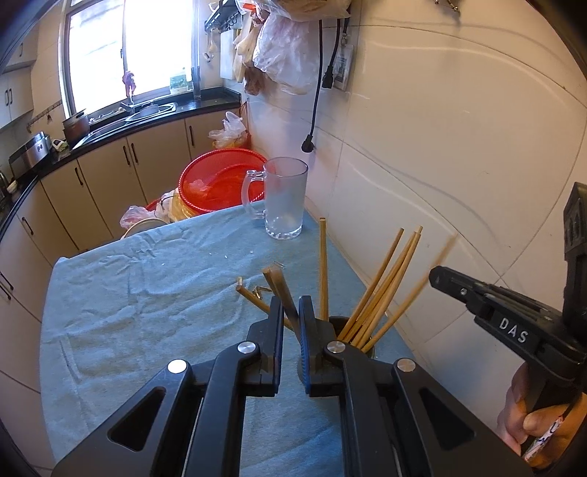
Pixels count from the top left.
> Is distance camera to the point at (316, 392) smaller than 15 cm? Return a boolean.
True
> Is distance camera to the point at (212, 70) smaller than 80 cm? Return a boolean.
False
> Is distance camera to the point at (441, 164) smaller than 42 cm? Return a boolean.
True
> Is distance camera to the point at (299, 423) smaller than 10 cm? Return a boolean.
False
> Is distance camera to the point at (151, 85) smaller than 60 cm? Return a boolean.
False
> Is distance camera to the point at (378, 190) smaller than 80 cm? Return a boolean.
True
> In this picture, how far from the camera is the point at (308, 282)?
Approximately 40.0 cm.
